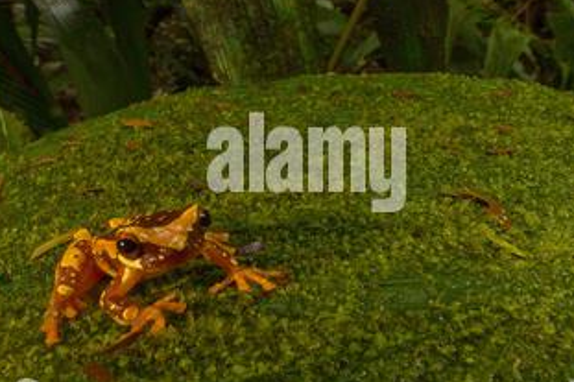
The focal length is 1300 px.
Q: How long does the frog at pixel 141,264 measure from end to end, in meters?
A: 0.051 meters
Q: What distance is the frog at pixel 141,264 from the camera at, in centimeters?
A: 28.2 centimeters
